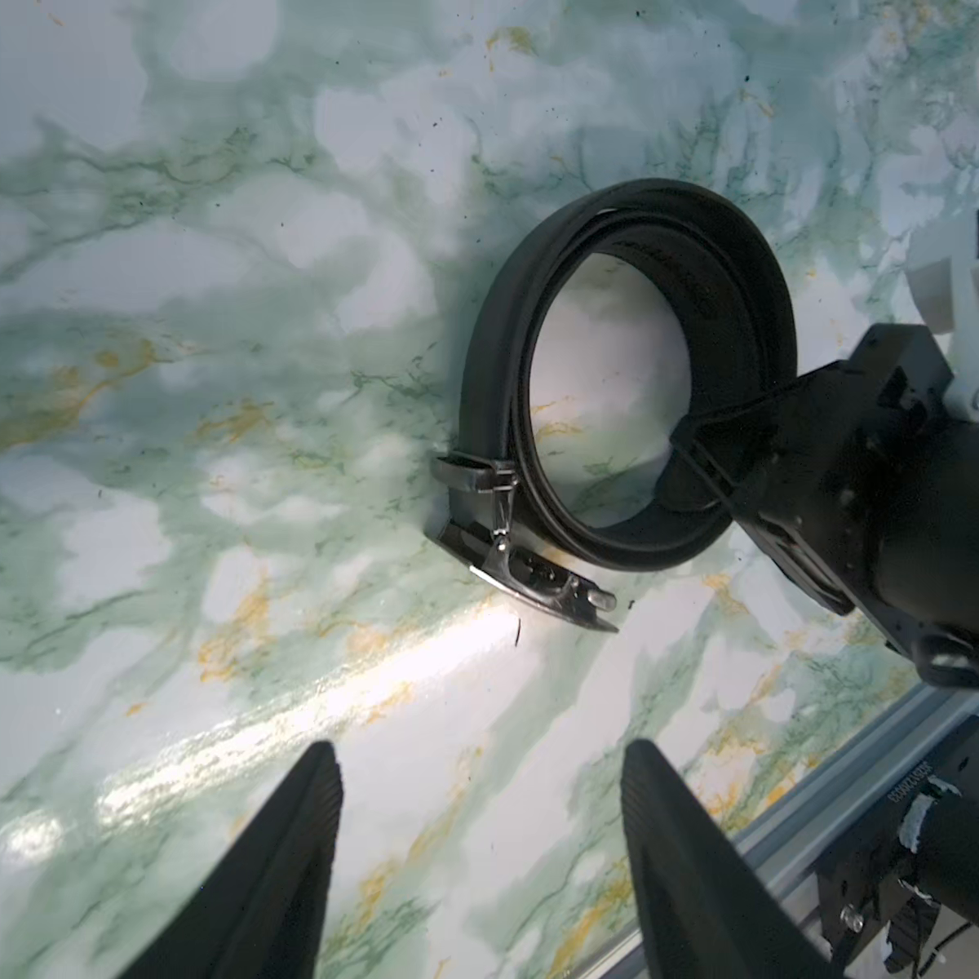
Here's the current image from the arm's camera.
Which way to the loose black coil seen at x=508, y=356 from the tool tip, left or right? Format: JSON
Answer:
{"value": "right"}
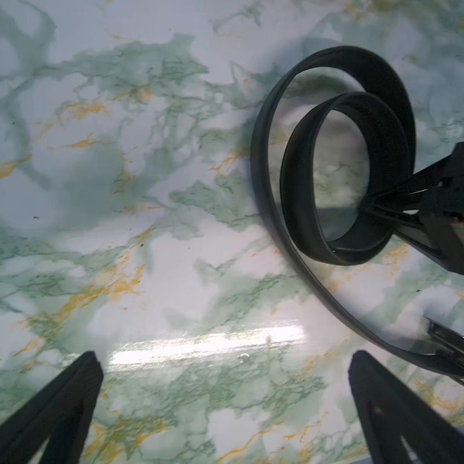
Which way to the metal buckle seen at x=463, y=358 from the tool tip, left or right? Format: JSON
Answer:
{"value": "right"}
